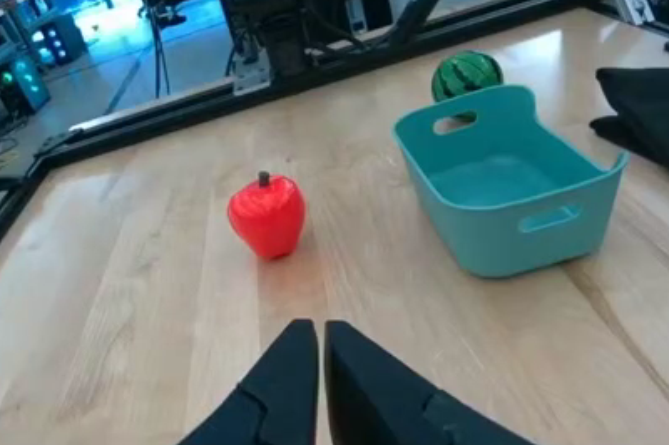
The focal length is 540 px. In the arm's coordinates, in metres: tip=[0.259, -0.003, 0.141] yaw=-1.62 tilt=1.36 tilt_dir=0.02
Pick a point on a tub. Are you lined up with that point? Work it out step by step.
Tub: at (507, 178)
Spot straight below the gripper: below the picture
Error right in the picture ≈ 0.127 m
Error up in the picture ≈ 0.284 m
Picture right, in the arm's axes = (cos(yaw), sin(yaw)) = (cos(-1.62), sin(-1.62)) = (-0.049, -0.999)
Picture up, in the arm's axes = (-sin(yaw), cos(yaw)) = (0.999, -0.049)
Move = error right × picture right + error up × picture up = 0.127 × (-0.049, -0.999) + 0.284 × (0.999, -0.049) = (0.277, -0.141) m
Target = tip + move = (0.259, -0.003) + (0.277, -0.141) = (0.536, -0.144) m
Distance to move = √(0.277² + (-0.141)²) = 0.311 m
Lined up (within 0.02 m)? 0.311 ≥ 0.02, so no
